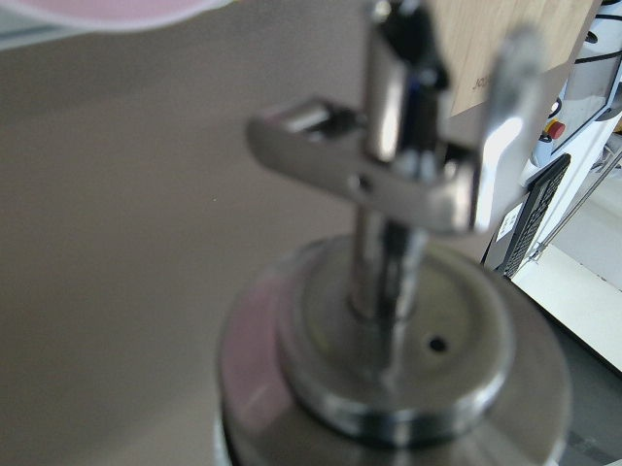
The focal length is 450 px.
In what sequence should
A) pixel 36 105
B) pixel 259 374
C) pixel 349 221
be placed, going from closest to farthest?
pixel 259 374
pixel 36 105
pixel 349 221

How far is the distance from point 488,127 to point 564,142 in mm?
849

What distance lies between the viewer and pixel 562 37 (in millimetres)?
407

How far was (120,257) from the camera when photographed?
0.267m

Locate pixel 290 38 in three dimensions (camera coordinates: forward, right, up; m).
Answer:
(0.248, -0.012, 0.107)

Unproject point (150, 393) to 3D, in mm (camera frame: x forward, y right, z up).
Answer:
(372, -134, -135)

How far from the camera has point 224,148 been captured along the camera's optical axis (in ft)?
0.873

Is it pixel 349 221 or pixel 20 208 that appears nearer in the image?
pixel 20 208

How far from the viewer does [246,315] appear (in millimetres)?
137

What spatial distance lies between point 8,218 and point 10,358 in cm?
10.0

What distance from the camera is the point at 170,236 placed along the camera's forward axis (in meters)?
0.282

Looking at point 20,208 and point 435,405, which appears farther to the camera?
point 20,208

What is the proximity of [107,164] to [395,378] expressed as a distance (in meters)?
0.183

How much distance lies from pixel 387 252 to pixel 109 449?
0.383 meters

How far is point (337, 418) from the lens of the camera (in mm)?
106

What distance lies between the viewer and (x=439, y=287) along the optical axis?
13.3 cm

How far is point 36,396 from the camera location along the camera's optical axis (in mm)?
293

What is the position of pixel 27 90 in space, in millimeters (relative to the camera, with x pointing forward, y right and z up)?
(184, -117, 58)

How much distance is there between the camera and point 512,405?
11.1 centimetres

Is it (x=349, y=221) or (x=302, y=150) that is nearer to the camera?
(x=302, y=150)

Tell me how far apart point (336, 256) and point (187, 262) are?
0.619ft

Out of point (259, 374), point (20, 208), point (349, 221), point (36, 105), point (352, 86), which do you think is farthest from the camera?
point (349, 221)

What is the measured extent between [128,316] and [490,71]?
0.334m
